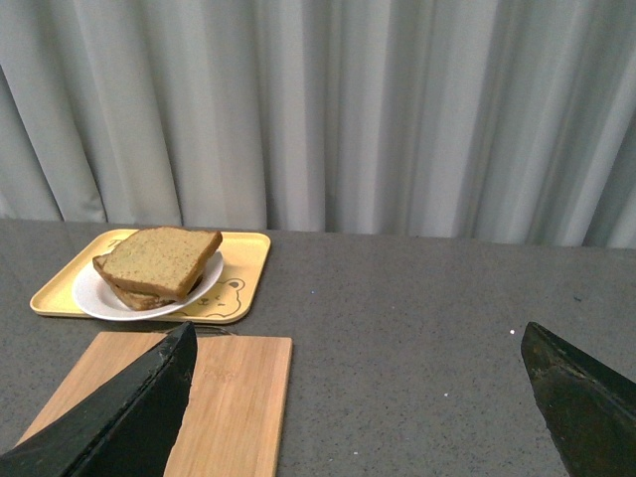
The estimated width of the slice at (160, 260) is 14.1 cm.
